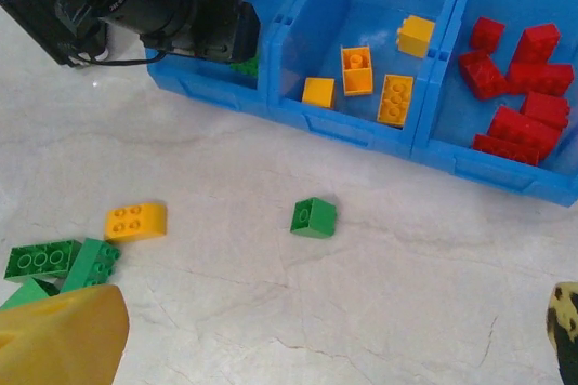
Prompt: Viewing this photo upside down, on which side of the yellow brick at [143, 221] does the green brick at [314, 220] appear: right or left?
Response: Left.

Prompt: If I add a logo on one half, which half makes it overlap the yellow brick at [143, 221], right or left?
Response: Left.

